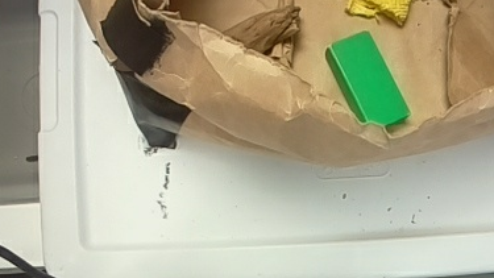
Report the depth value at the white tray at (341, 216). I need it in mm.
Around 278 mm.

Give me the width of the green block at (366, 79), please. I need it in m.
That'd be about 0.032 m.

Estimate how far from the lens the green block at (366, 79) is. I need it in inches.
The green block at (366, 79) sits about 10.6 in away.

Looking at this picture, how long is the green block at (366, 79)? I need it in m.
around 0.062 m

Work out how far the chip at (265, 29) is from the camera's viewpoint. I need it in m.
About 0.261 m.

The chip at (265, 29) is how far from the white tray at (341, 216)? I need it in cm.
That's roughly 12.4 cm.

